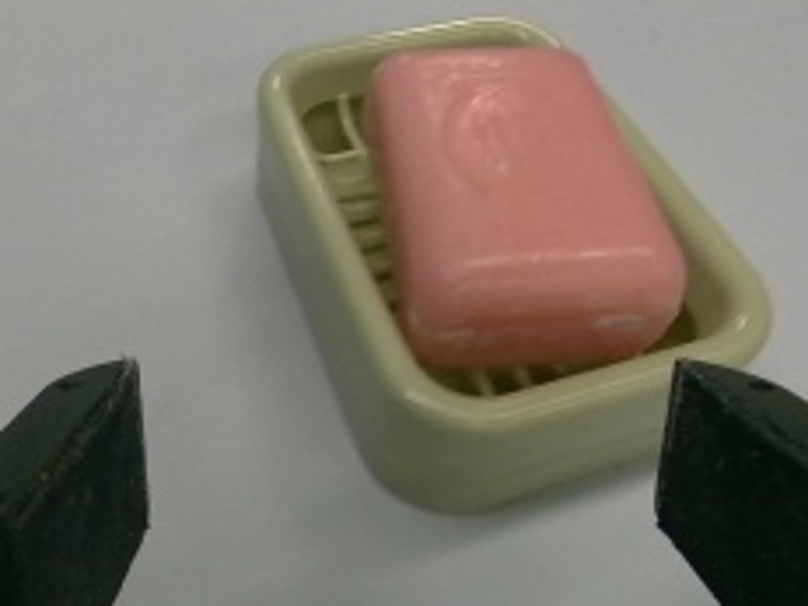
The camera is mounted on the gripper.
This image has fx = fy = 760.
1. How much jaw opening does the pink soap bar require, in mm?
52 mm
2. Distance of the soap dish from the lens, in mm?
138 mm
